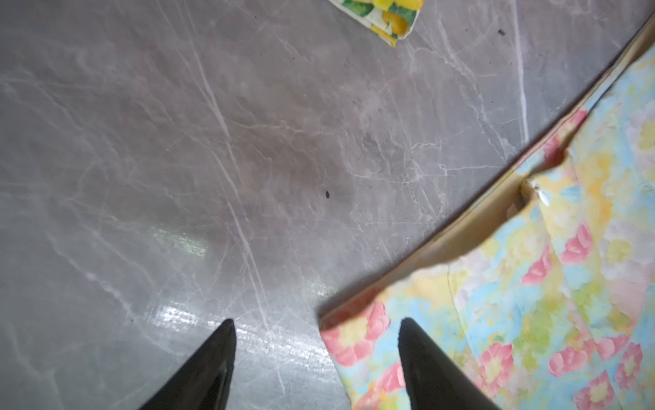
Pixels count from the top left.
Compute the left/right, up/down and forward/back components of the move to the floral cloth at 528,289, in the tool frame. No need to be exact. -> right: 6 in, then down: 2 in, then forward: 3 in
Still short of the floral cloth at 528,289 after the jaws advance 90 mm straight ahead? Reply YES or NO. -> NO
